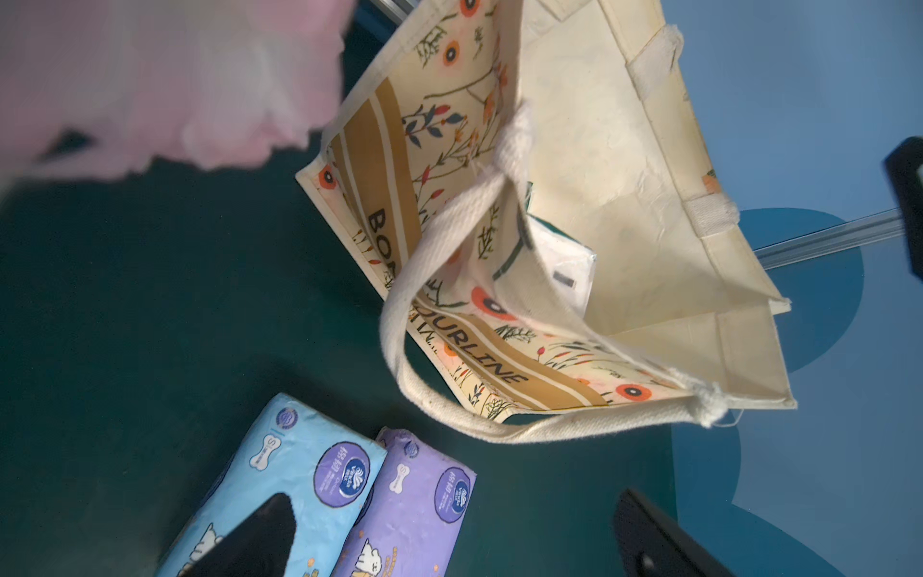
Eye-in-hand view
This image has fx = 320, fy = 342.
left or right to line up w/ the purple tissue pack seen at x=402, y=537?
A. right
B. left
B.
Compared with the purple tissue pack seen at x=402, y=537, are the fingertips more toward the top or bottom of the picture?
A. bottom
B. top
B.
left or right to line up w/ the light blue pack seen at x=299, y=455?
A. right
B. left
B.
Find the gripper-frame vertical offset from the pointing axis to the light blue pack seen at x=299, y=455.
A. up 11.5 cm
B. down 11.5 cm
B.
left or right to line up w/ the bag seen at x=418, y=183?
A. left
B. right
A.
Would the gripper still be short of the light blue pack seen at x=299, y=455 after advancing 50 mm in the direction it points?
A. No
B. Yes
B.
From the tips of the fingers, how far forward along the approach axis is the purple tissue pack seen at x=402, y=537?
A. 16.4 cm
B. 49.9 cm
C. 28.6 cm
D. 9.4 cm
D.
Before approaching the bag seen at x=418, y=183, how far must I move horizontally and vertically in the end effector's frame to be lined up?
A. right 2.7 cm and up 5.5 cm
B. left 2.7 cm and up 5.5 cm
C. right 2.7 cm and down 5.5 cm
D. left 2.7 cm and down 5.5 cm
B.
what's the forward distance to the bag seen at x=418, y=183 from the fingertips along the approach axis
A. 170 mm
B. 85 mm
A.
